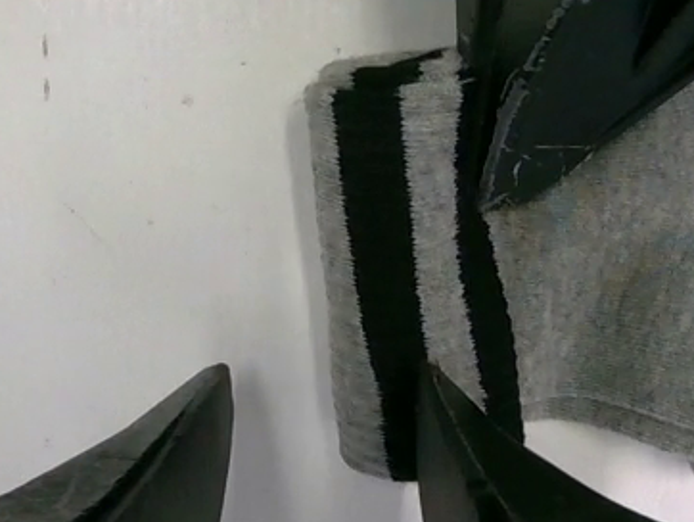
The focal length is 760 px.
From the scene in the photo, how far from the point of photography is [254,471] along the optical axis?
0.557 feet

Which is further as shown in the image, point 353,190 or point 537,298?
point 537,298

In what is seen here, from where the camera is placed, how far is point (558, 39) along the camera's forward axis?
10.2 centimetres

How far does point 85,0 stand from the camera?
0.474 ft

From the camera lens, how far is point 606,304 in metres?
0.162

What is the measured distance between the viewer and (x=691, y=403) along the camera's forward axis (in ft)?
0.503

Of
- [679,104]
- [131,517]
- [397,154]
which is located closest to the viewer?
[131,517]

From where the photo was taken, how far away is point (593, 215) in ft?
0.520

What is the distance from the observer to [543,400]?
165 millimetres

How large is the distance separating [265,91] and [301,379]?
62 millimetres

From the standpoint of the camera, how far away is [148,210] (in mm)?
154

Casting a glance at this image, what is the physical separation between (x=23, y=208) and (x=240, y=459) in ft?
0.234

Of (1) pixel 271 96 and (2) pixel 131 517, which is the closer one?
(2) pixel 131 517

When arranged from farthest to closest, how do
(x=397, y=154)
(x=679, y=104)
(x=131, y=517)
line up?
(x=679, y=104)
(x=397, y=154)
(x=131, y=517)

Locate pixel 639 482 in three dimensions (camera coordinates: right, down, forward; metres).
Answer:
(0.069, 0.052, 0.175)

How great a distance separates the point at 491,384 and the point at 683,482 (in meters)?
0.068

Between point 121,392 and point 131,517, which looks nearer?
point 131,517

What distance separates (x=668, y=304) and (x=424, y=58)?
0.072m

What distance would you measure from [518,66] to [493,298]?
4.6 centimetres

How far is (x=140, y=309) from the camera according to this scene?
0.159 metres

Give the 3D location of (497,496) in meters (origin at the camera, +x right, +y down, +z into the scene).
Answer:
(0.017, 0.026, 0.083)

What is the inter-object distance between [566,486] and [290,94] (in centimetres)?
9.4

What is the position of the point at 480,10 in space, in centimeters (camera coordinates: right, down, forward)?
(2.1, -3.9, 12.0)
